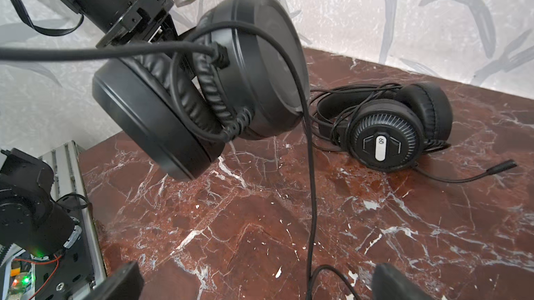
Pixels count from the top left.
A shout from the camera bounces off each object. Which of the smooth earcup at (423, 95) or the headphones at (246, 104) sends its echo back slower?
Answer:
the smooth earcup
Would moving the headphones a bit to the right, as the camera sees it, bring it sideways closer to the smooth earcup?
Answer:
yes
I want a half-size crop that excludes the smooth earcup. Which half do I discard, left or right?
Answer:
right
Would the headphones need a longer hook than the smooth earcup to pull it in to the camera?
Answer:
no
